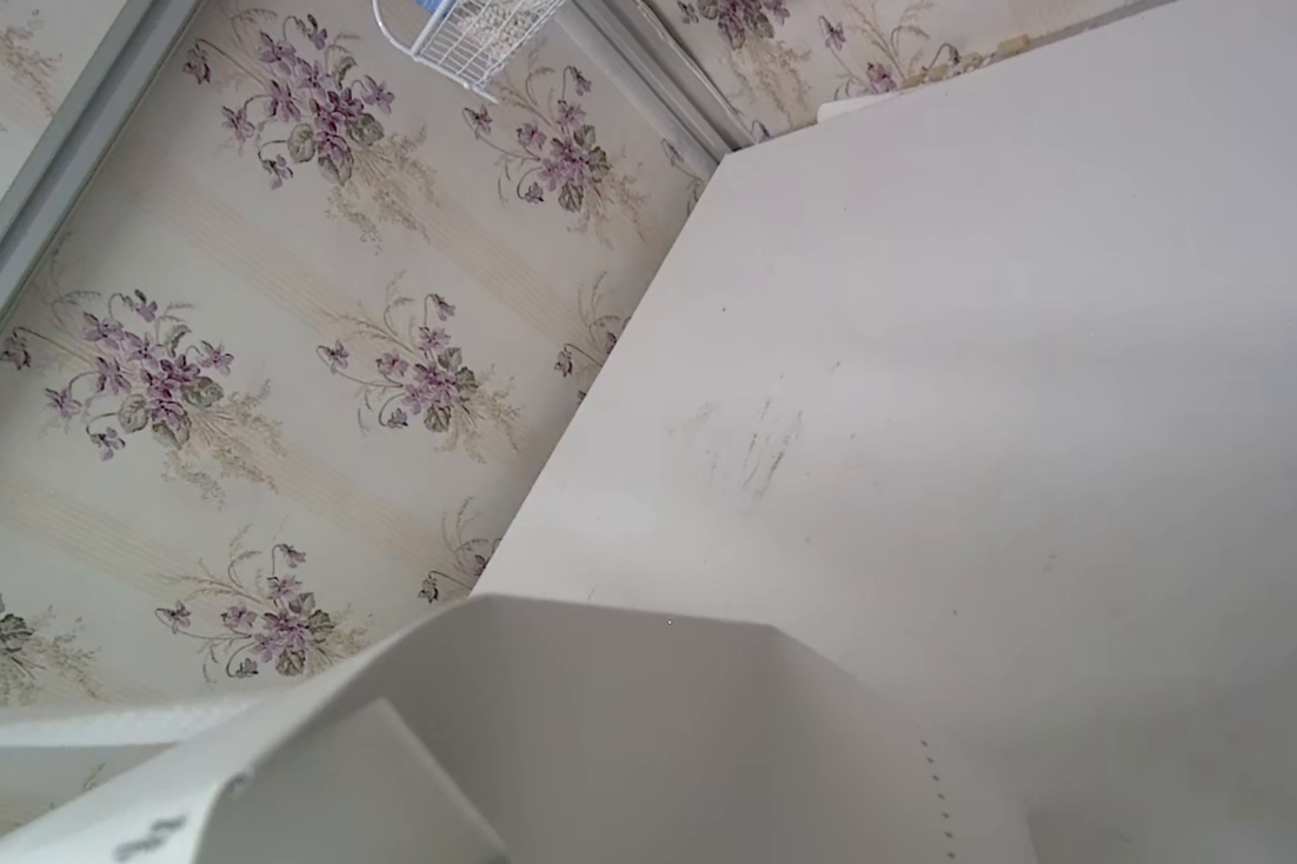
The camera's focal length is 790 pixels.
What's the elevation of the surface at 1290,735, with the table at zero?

0.0 cm

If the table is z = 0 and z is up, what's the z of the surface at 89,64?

39.2 cm

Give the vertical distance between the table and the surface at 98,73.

38.6 cm

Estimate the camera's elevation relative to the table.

24.9 cm

